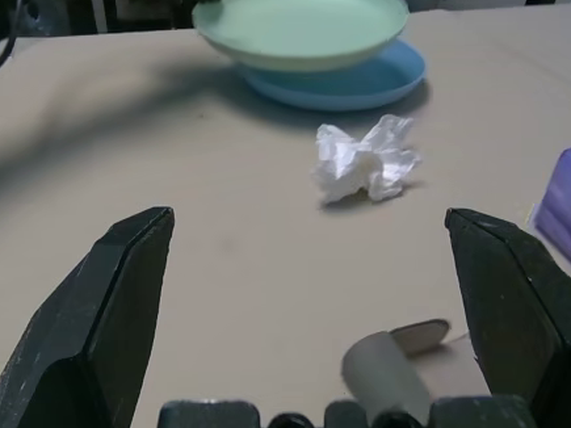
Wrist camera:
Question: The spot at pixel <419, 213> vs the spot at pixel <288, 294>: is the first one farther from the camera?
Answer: yes

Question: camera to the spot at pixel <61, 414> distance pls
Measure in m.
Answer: 0.076 metres

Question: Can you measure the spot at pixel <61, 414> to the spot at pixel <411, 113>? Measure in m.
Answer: 0.421 metres

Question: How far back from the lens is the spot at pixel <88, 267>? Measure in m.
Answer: 0.092 metres

